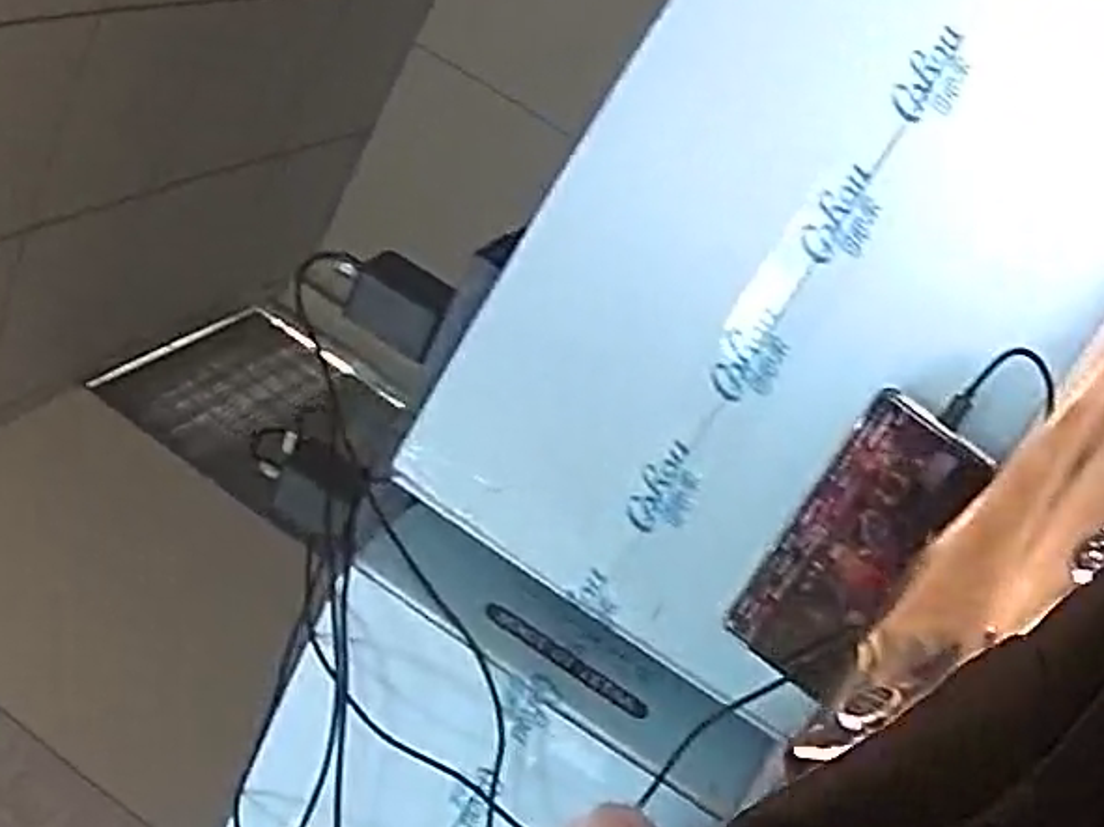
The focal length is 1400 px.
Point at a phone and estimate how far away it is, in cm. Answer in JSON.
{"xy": [895, 484], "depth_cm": 70.1}
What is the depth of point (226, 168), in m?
3.818
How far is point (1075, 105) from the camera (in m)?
0.655
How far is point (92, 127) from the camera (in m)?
3.045
